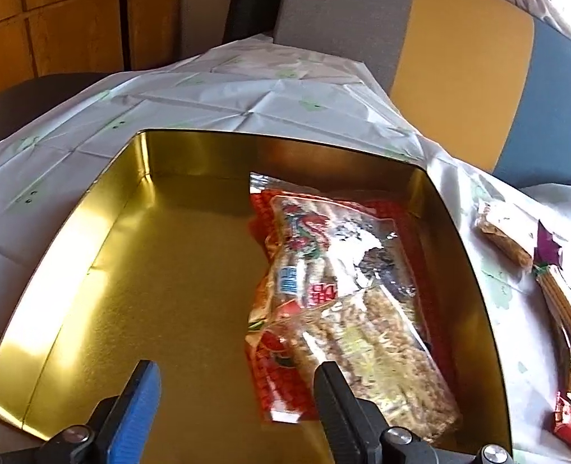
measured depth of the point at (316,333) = 179 millimetres
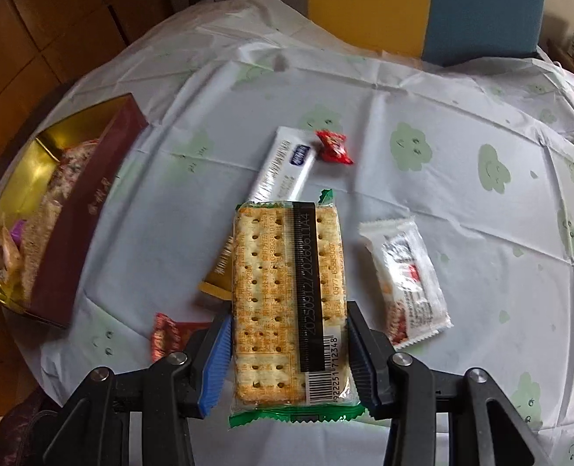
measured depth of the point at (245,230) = 116 millimetres
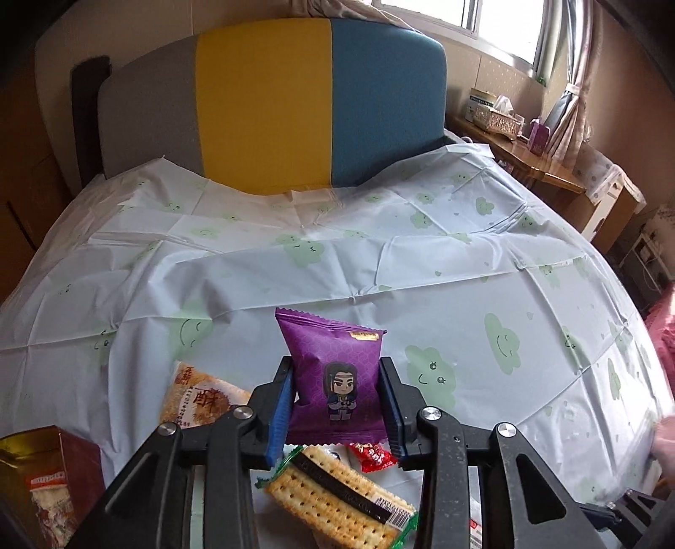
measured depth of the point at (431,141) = 667 millimetres
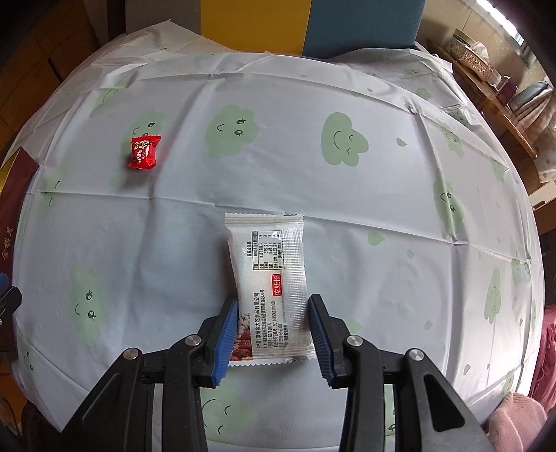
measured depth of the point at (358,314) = 126 millimetres
